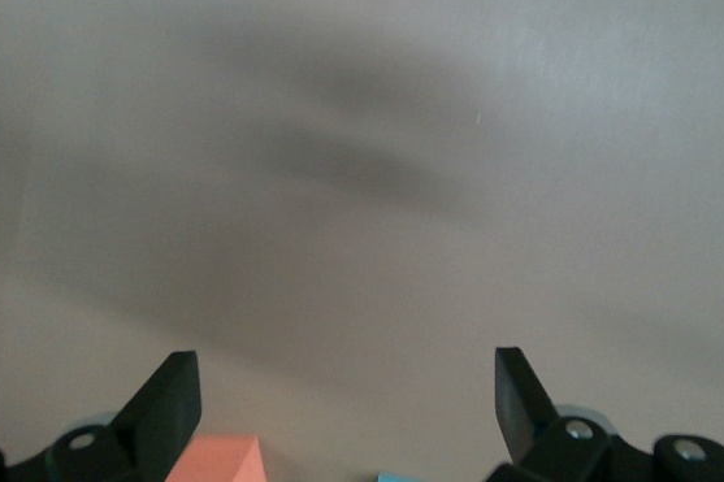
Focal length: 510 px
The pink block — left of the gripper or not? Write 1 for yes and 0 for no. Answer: 1
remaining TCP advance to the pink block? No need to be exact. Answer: approximately 9 inches
